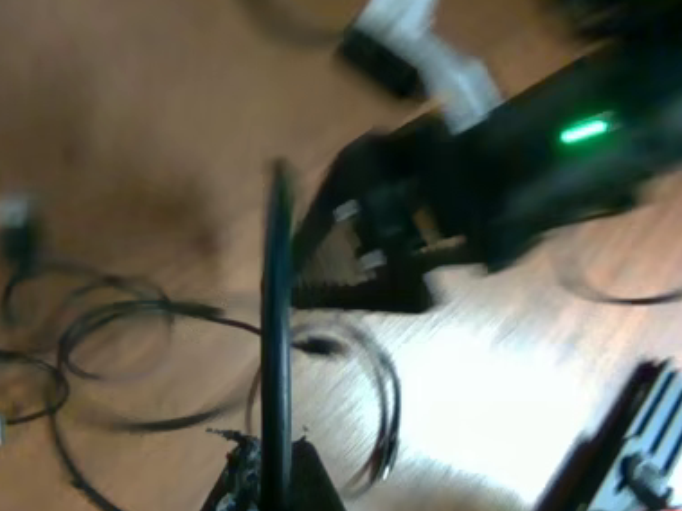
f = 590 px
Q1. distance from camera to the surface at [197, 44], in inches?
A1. Around 16.5 inches.

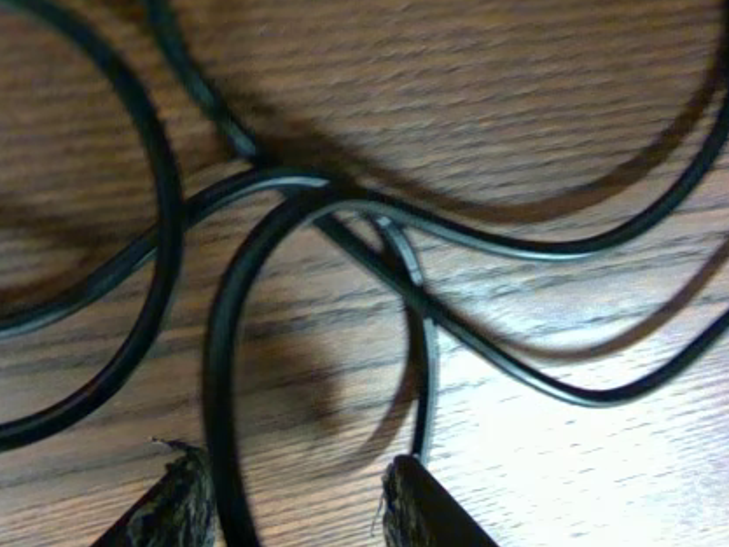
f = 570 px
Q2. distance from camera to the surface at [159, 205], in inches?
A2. Around 3.1 inches.

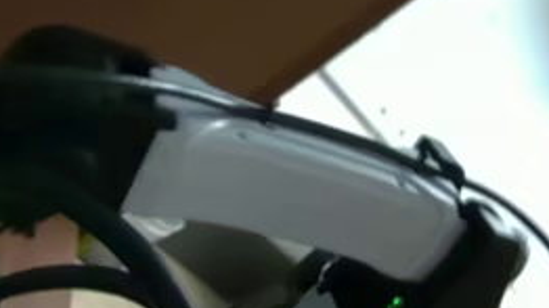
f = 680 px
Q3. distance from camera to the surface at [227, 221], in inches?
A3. Around 13.0 inches.

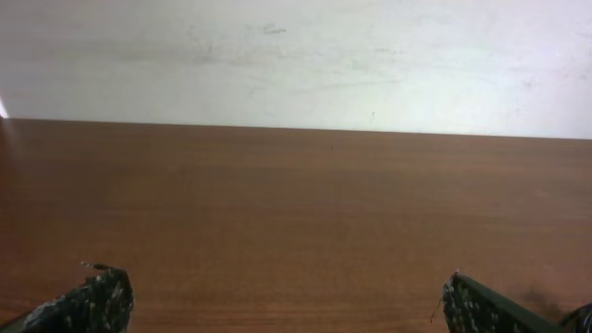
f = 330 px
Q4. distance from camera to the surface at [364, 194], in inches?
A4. Around 17.3 inches.

